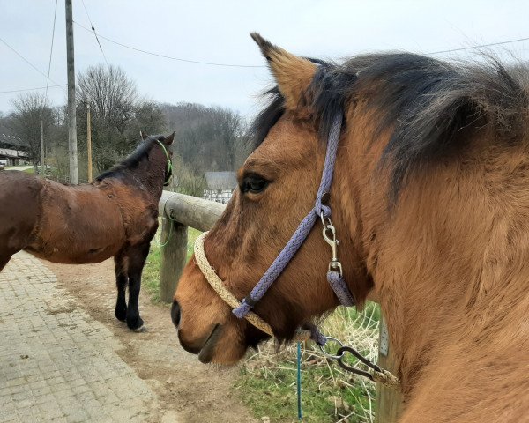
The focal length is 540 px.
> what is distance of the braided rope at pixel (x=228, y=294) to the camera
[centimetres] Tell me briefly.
The depth is 93.7 centimeters.
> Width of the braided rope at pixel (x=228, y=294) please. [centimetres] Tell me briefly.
It's about 1.8 centimeters across.
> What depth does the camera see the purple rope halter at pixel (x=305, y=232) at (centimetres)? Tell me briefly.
Roughly 87.4 centimeters from the viewpoint.
